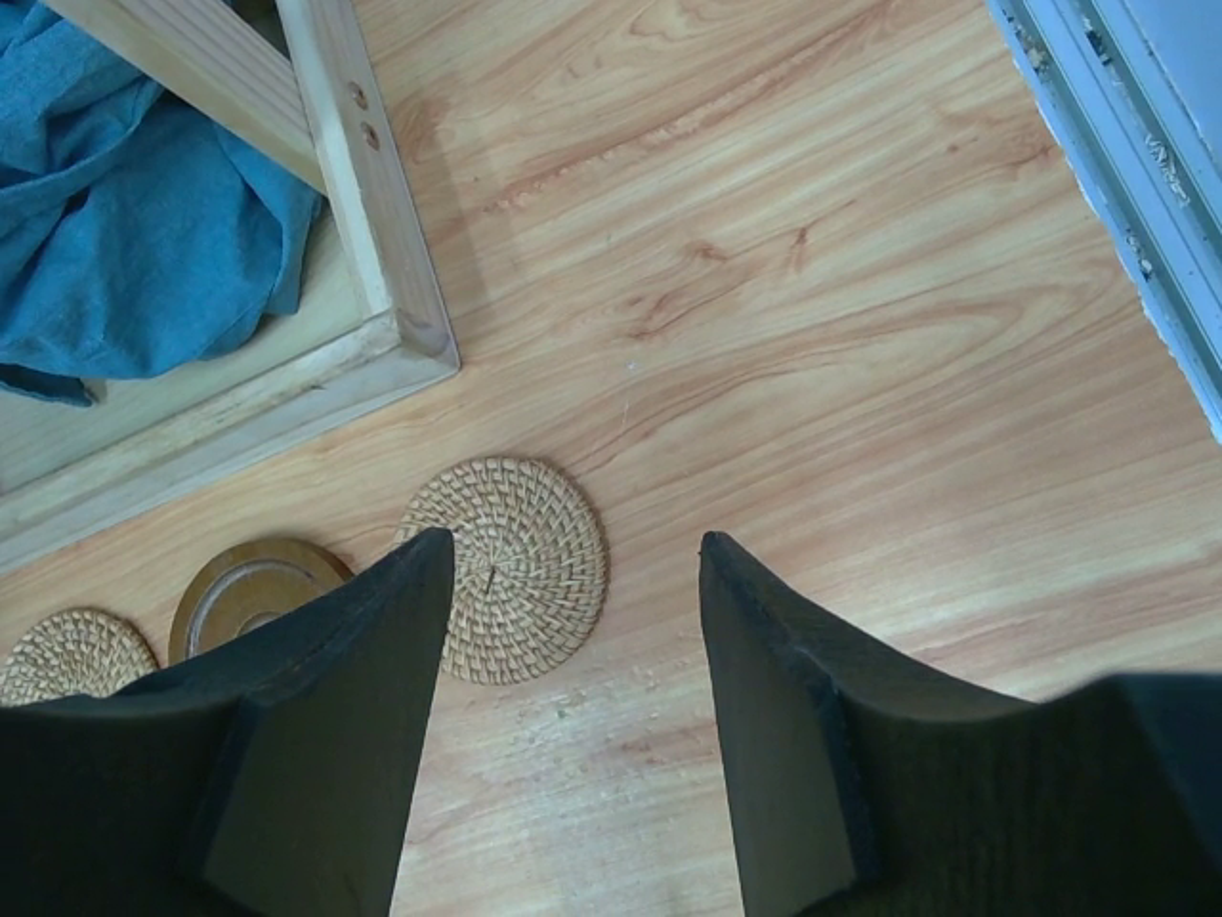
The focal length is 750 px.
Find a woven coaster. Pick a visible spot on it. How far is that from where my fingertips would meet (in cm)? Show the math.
Where the fingertips would meet: at (573, 551), depth ≈ 14.9 cm
Woven coaster: at (527, 539), depth ≈ 32.0 cm
Ahead = object depth - fingertip depth = 32.0 - 14.9 = 17.1 cm
Right of the fingertips ≈ -2.7 cm
Down from the fingertips ≈ 1.7 cm
Distance = sqrt(ahead^2 + right^2 + down^2) = sqrt(17.1^2 + (-2.7)^2 + 1.7^2) = 17.4 cm
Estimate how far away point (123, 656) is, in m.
0.37
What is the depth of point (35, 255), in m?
0.29
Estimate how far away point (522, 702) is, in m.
0.32
